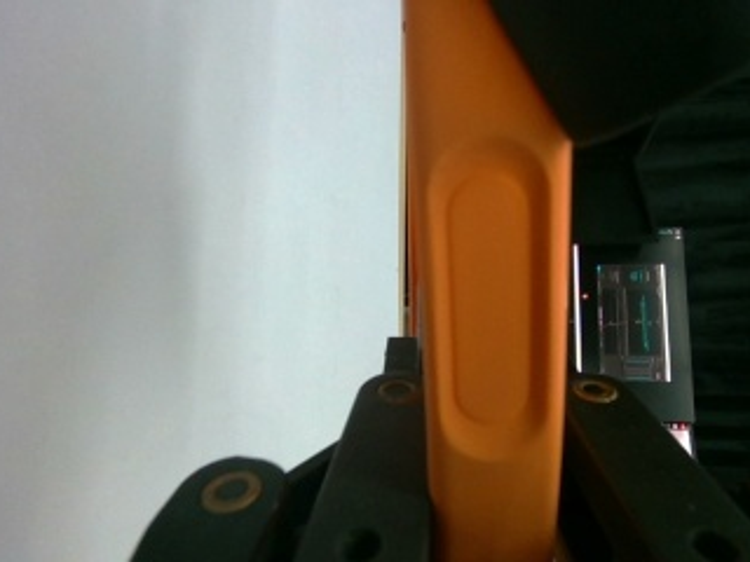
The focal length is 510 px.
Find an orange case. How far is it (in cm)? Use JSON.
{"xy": [491, 146], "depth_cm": 4.2}
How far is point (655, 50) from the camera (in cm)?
3.6
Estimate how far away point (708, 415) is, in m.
1.982
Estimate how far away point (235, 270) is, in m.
0.206
